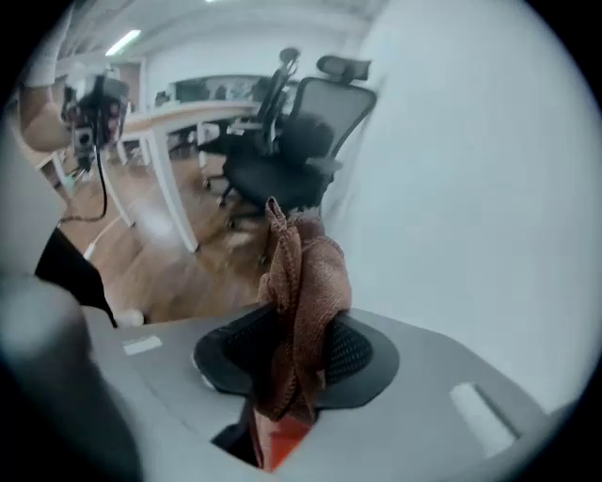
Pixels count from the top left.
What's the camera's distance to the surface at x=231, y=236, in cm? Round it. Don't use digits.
eighty-five centimetres
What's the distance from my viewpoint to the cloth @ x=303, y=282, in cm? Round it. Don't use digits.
ten centimetres
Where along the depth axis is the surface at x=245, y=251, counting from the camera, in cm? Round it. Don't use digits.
eighty-three centimetres
